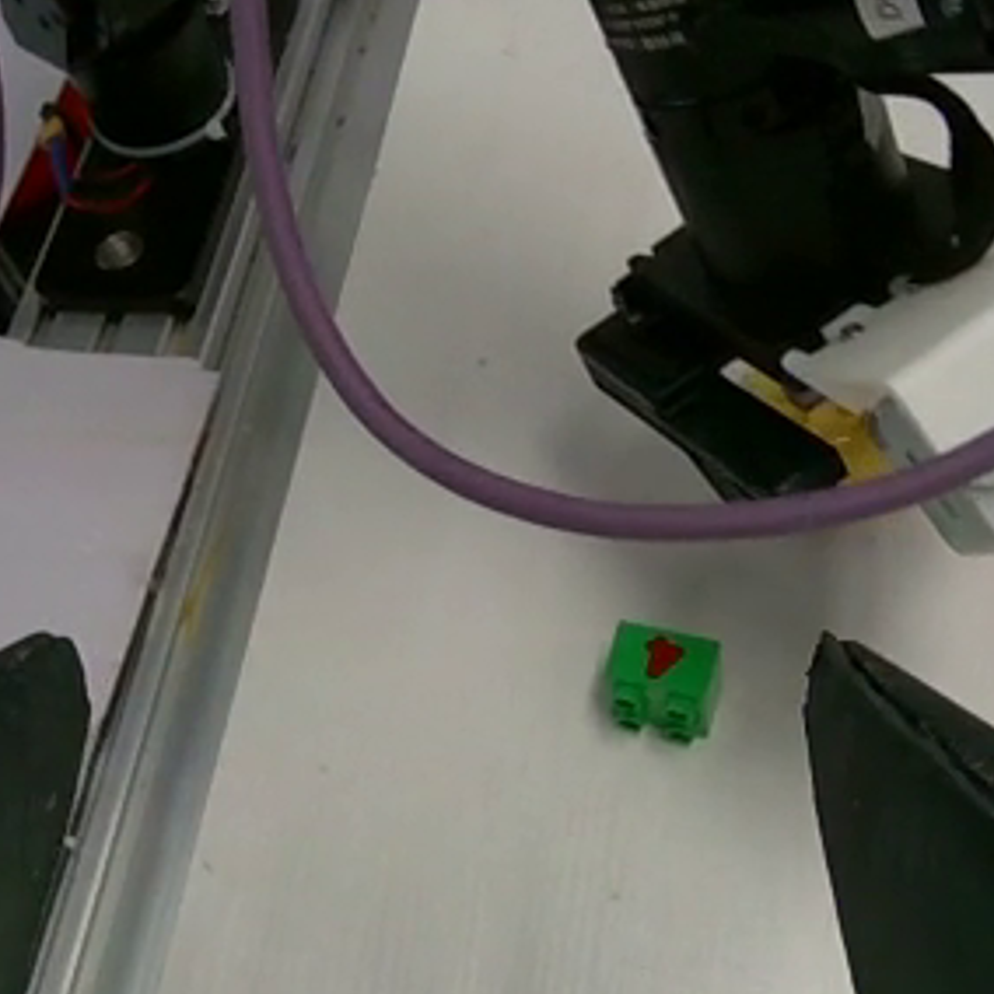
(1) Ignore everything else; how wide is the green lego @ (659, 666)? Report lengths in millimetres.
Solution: 32
